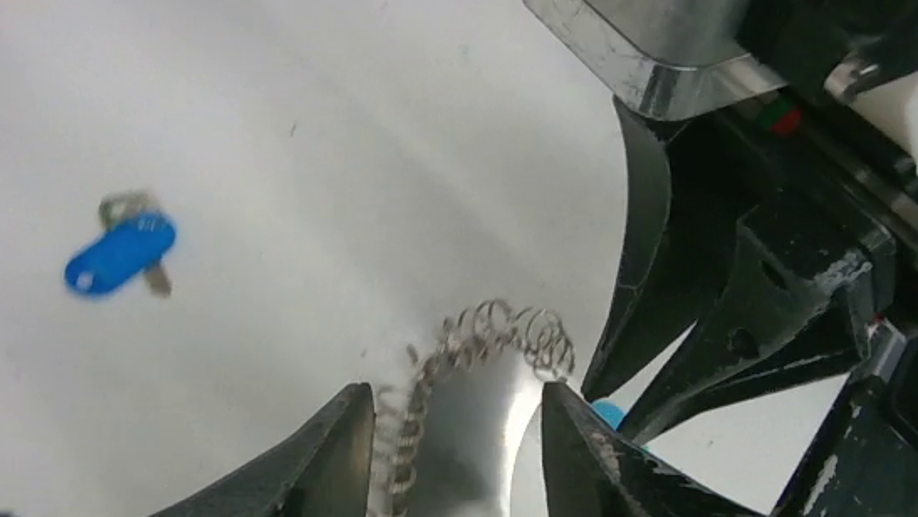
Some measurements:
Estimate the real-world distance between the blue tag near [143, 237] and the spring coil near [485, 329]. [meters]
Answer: around 0.157 meters
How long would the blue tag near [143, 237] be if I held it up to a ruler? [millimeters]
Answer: around 47 millimeters
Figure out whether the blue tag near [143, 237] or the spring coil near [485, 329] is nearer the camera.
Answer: the blue tag
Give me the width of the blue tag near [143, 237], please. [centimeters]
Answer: around 2.1 centimeters
